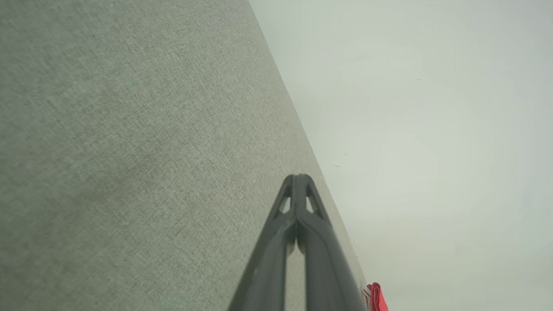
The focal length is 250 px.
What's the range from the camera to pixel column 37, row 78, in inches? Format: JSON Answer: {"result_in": 4.1}
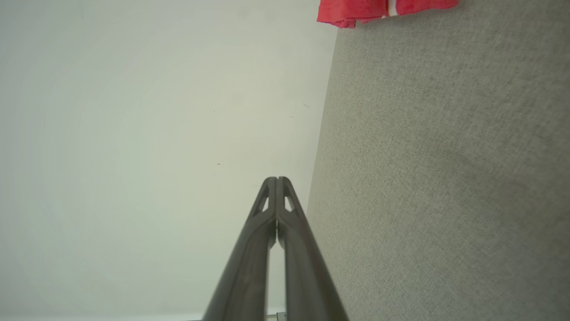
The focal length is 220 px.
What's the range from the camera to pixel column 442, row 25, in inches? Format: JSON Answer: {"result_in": 5.5}
